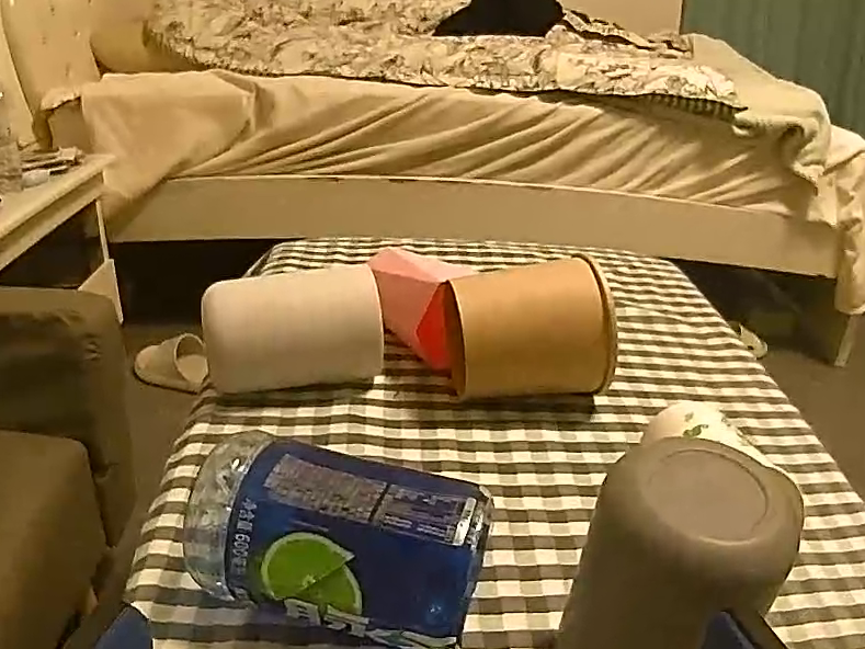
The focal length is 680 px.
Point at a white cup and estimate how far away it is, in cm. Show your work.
Pixel: (292, 330)
Edges: (203, 341), (382, 321)
Size in the image = √((382 − 203)² + (341 − 321)²) = 180 px
True size ≈ 10.3 cm
Depth = focal length × true size ÷ size in the image = 680 × 10.3 ÷ 180 = 38.9 cm
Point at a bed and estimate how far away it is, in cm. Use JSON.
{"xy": [451, 127], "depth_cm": 127.1}
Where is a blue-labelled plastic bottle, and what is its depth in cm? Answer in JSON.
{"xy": [341, 545], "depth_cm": 23.0}
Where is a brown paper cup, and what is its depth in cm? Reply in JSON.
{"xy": [533, 328], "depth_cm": 36.7}
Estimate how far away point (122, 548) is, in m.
0.922
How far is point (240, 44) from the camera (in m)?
1.374
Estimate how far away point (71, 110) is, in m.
1.219
